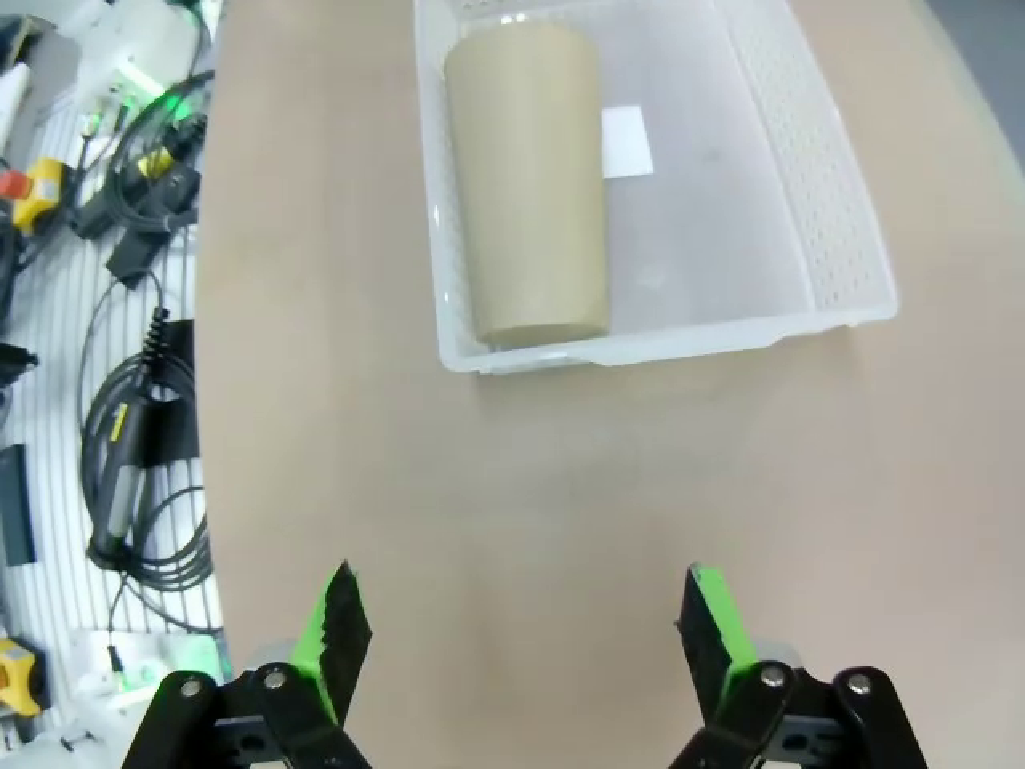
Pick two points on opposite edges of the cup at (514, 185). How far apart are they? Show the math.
Actual span ~ 6.8 cm
Endpoints: (459, 191), (601, 176)
Span in the image = sqrt((601 - 459)**2 + (191 - 176)**2) = 143 px
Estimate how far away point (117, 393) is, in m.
0.502
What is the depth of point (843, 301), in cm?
27.8
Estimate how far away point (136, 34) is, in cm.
46.9
